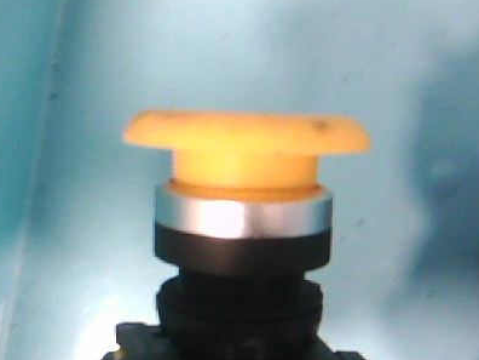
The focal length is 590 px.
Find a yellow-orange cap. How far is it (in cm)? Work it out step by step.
Pixel: (238, 153)
Endpoints: (244, 195), (247, 113)
Size in the image = sqrt((247 - 244)**2 + (195 - 113)**2) = 82 px
True size ~ 1.2 cm
Depth = focal length * true size / size in the image = 590 * 1.2 / 82 = 8.6 cm
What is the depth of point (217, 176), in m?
0.09
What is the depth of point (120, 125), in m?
0.16
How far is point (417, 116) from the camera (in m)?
0.16
